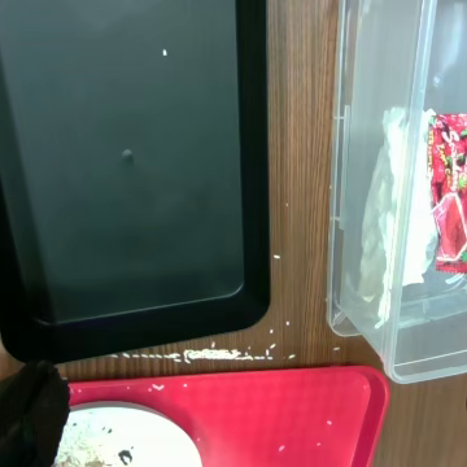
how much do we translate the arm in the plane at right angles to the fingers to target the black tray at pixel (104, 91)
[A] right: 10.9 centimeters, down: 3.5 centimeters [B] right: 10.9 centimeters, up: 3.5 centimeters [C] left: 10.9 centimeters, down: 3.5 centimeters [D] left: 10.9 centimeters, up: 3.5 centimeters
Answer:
D
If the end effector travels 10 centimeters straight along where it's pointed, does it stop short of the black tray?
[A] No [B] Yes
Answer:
B
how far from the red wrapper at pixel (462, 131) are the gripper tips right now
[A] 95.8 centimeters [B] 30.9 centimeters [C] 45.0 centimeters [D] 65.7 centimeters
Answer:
B
